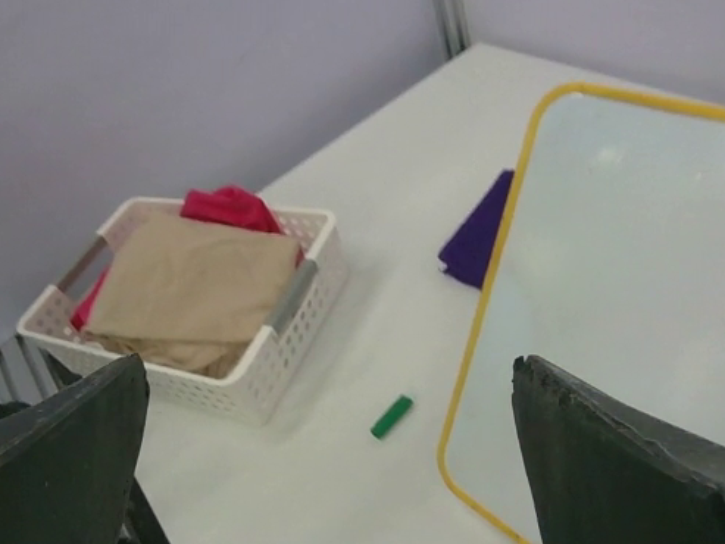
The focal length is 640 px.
How far away does pixel 543,144 sit from the point where this was shot?
=> 14.6 inches
How far away does the board seen at 715,265 sit from the point where this was shot?
=> 12.2 inches
How far away does pixel 475,163 sit from the point where this was shot?
=> 29.3 inches
How far away does pixel 697,165 sit from the point where this was shot?
=> 12.3 inches
